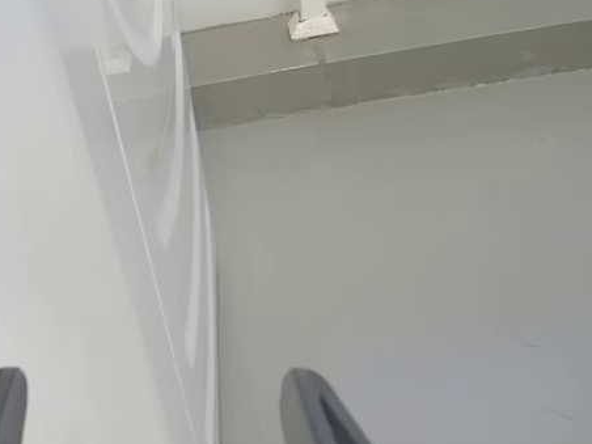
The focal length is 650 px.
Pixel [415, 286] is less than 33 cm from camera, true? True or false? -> False
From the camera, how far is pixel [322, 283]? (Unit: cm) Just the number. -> 68.1
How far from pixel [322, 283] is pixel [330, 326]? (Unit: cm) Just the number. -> 6.1
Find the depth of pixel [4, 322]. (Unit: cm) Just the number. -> 23.6
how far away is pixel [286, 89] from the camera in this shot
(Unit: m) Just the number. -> 0.955
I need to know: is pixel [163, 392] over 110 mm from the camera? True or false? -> True
